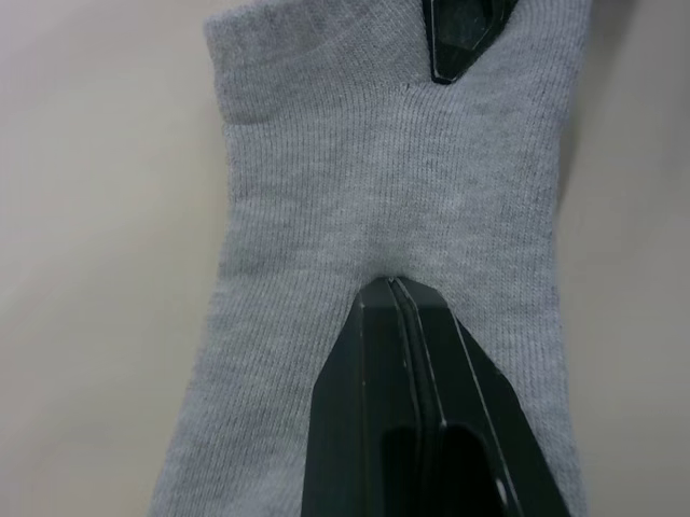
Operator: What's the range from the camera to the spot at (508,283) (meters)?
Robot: 0.090
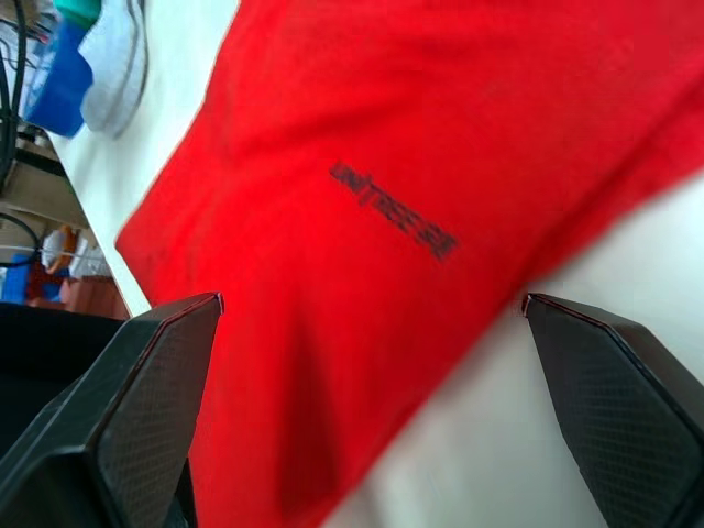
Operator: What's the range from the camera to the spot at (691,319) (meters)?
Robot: 0.080
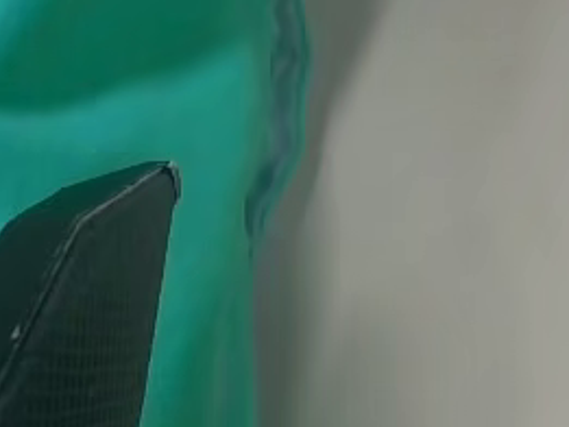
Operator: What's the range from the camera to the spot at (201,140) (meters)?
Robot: 0.136
